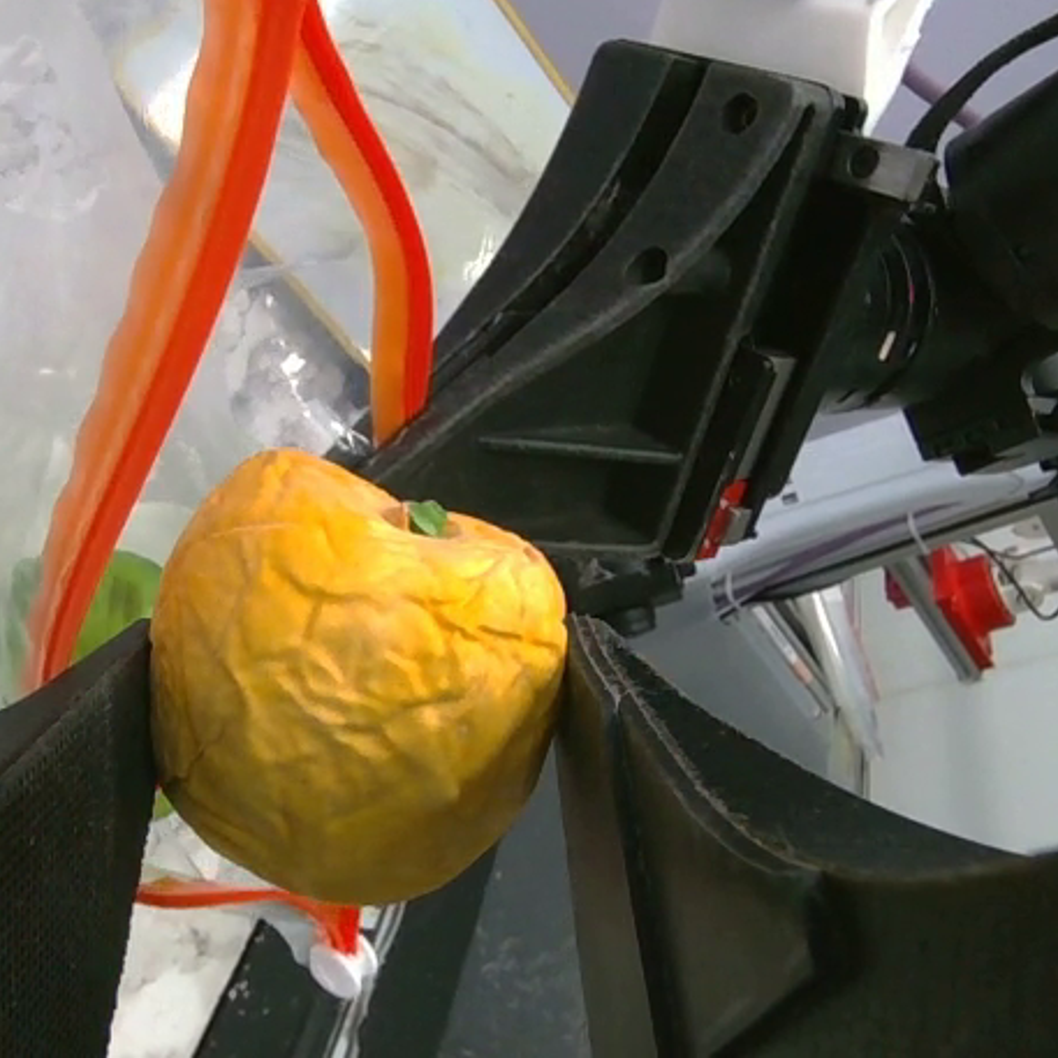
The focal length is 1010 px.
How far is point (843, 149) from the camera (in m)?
0.19
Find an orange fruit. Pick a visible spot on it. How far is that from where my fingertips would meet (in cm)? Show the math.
Where the fingertips would meet: at (360, 640), depth: about 14.9 cm
Orange fruit: at (355, 635), depth: about 11.3 cm
Ahead = object depth - fingertip depth = 11.3 - 14.9 = -3.6 cm
Right of the fingertips: about 0.1 cm
Down from the fingertips: about -0.5 cm
Total distance = sqrt(ahead^2 + right^2 + down^2) = sqrt((-3.6)^2 + 0.1^2 + (-0.5)^2) = 3.6 cm
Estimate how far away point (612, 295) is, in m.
0.19
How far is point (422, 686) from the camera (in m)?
0.11
